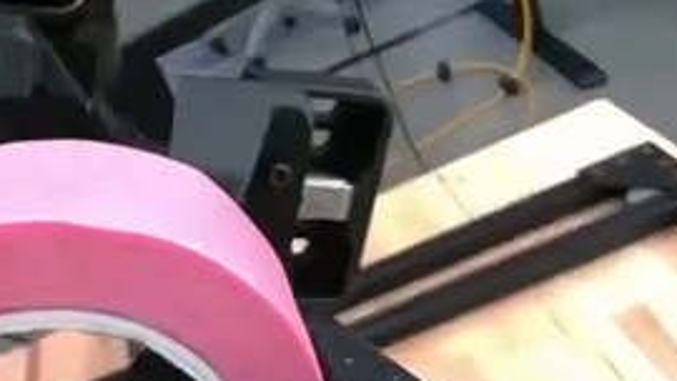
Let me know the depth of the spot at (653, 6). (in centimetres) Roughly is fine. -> I'd estimate 259 centimetres.
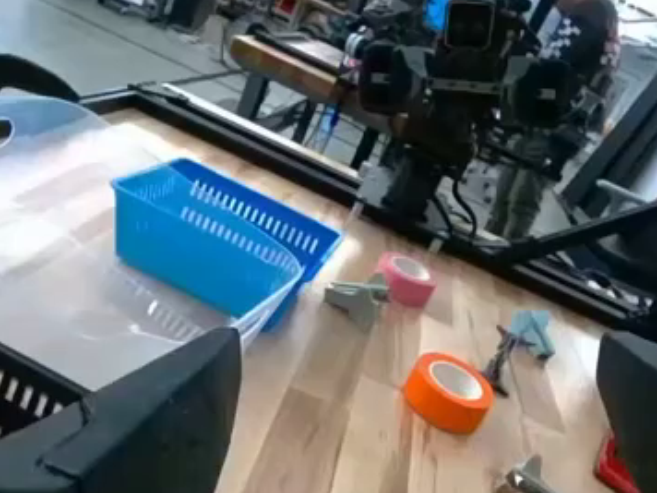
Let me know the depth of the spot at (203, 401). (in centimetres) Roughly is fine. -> I'd estimate 9 centimetres.
